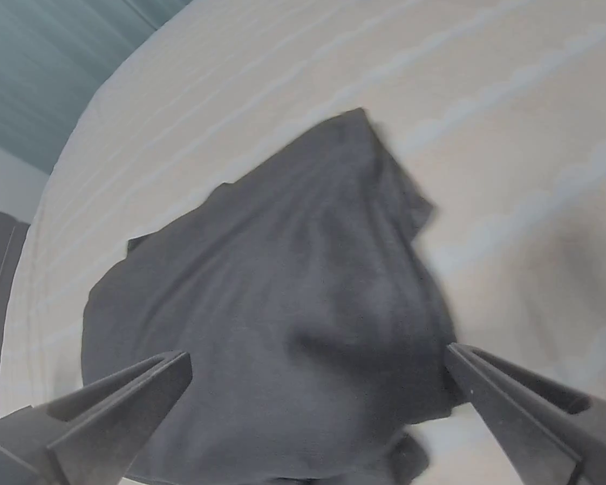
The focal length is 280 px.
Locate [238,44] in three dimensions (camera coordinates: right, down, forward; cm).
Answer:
(-10.0, -29.3, 35.4)

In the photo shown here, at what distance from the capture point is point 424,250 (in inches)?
5.44

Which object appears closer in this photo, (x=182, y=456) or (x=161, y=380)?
(x=161, y=380)

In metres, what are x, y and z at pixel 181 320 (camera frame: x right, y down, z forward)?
(-0.077, 0.051, 0.170)

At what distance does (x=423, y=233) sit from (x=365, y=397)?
8.6 centimetres

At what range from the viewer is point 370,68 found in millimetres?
201

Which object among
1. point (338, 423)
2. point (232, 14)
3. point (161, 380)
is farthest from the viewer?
point (232, 14)

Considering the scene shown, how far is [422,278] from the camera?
124 millimetres

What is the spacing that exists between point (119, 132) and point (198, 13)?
470mm

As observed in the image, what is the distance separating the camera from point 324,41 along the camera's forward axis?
24.6cm

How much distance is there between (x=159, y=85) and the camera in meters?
0.47

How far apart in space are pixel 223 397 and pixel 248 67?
34.1cm

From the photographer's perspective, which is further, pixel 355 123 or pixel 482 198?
pixel 355 123

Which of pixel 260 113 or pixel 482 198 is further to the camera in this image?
pixel 260 113

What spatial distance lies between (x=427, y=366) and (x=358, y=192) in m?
0.09

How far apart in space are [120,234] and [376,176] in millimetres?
317

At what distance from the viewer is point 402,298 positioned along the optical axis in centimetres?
12.4

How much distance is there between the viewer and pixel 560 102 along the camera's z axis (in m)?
0.12

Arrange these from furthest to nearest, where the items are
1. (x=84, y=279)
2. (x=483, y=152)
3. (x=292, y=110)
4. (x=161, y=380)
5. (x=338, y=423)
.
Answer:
(x=84, y=279)
(x=292, y=110)
(x=483, y=152)
(x=338, y=423)
(x=161, y=380)

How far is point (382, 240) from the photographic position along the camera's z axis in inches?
5.36

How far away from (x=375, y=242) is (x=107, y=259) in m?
0.33

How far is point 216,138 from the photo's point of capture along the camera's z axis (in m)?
0.27

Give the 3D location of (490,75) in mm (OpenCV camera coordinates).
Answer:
(127, -110, 146)
